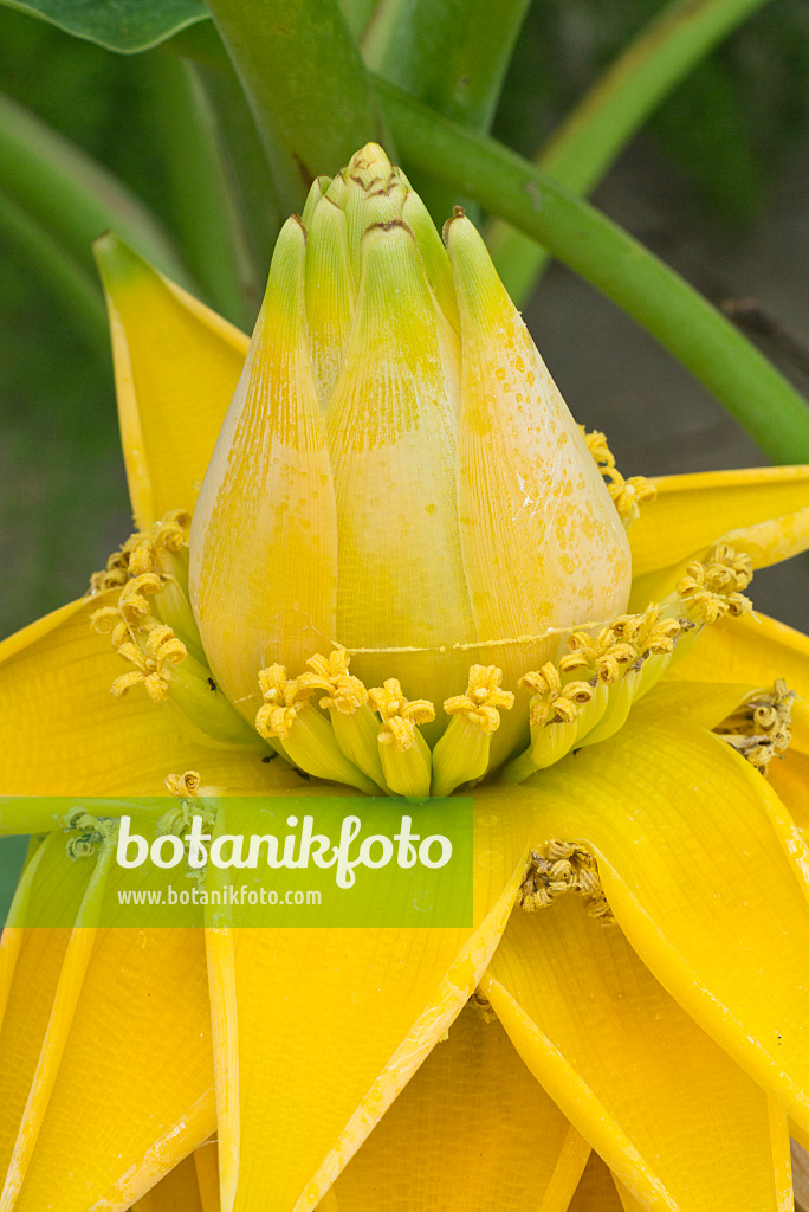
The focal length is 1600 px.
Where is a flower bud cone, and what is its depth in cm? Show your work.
Position in the image: (523, 482)
Endpoints: (461, 216), (542, 656)
Size in pixels = √((542 - 461)² + (656 - 216)²) = 447 px
Physical size ≈ 9.5 cm
Distance from the camera = focal length × physical size / size in pixels = 1600 × 9.5 / 447 = 34.0 cm
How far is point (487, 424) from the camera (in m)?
0.336
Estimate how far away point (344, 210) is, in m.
0.338
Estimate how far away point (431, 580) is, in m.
0.342
